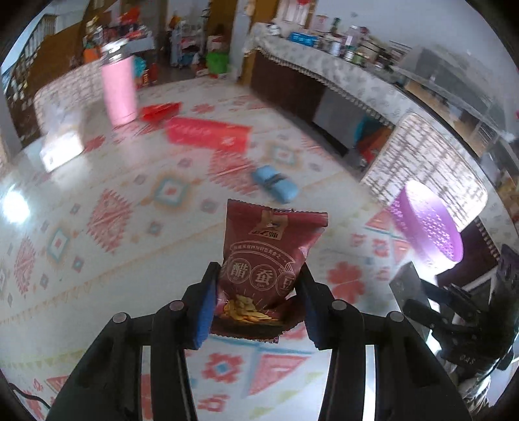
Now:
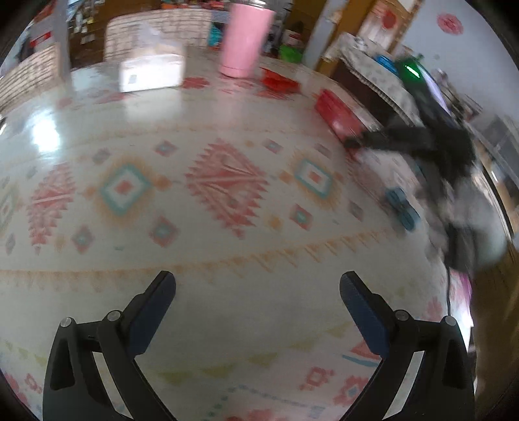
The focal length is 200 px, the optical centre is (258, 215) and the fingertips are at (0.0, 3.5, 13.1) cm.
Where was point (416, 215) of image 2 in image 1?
[291, 184]
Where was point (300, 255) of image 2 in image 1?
[151, 257]
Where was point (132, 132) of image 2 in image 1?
[57, 204]
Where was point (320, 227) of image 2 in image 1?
[169, 231]
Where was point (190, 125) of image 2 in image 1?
[89, 184]
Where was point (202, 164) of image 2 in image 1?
[95, 213]
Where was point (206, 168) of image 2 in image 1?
[97, 215]
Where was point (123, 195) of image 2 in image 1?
[58, 248]
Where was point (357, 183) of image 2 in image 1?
[217, 179]
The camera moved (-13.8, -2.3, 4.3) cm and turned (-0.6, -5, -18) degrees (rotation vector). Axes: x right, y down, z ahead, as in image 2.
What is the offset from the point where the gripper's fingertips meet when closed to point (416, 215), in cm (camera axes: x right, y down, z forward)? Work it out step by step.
Match in image 1: (291, 184)
Lens distortion: too large to triangulate
Depth ≈ 20.4 cm
Right of the camera ≈ 21.0 cm
Down from the camera ≈ -0.1 cm
Offset = (right, down, depth) − fingertips = (21.0, -0.1, 20.4) − (0.0, 3.5, 13.1) = (21.0, -3.6, 7.3) cm
Is that point where the fingertips would close? no
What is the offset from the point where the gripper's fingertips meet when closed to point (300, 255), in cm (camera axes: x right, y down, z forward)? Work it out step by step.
Match in image 1: (151, 257)
Lens distortion: too large to triangulate
Depth ≈ 15.4 cm
Right of the camera = (x − centre x) × depth / focal length = (300 − 258) × 15.4 / 200 = 3.2 cm
Down from the camera = (y − centre y) × depth / focal length = (255 − 215) × 15.4 / 200 = 3.1 cm
Offset = (right, down, depth) − fingertips = (3.2, 3.1, 15.4) − (0.0, 3.5, 13.1) = (3.2, -0.4, 2.3) cm
Is that point where the fingertips would close? no
